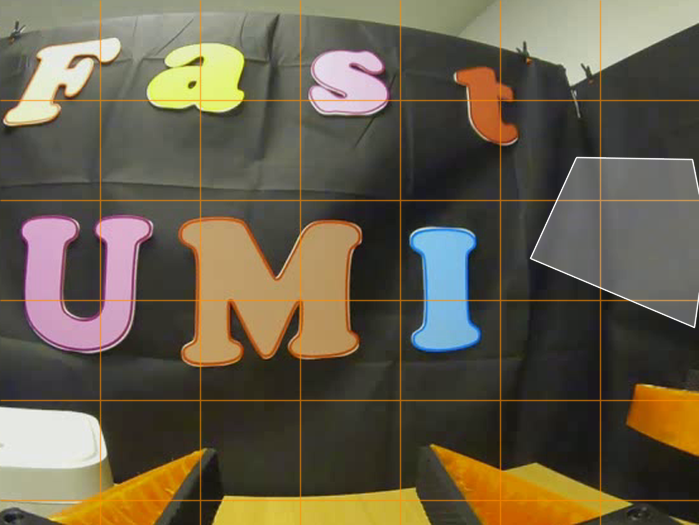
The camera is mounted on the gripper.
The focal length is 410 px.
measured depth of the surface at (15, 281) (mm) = 586
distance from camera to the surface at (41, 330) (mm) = 584
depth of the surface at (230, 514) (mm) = 558
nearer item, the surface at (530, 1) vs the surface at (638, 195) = surface at (638, 195)
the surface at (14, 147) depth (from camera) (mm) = 623
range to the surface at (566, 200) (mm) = 811
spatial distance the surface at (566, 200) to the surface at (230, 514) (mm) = 1005
